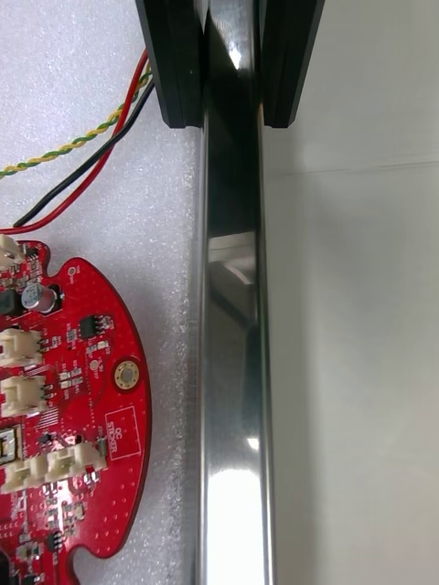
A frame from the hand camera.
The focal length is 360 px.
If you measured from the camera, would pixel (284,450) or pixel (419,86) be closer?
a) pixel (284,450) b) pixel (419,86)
a
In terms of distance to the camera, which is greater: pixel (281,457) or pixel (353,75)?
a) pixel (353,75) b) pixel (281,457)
a
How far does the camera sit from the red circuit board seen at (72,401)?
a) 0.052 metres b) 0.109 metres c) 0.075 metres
b
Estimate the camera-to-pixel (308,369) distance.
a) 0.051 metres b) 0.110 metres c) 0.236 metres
b
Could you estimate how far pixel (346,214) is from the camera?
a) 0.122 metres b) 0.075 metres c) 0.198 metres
a
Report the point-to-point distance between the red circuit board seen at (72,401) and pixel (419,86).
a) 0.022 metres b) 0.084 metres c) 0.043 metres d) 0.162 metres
d
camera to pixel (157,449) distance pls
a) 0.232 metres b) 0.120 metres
b
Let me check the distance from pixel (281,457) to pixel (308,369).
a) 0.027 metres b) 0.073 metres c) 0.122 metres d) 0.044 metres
a
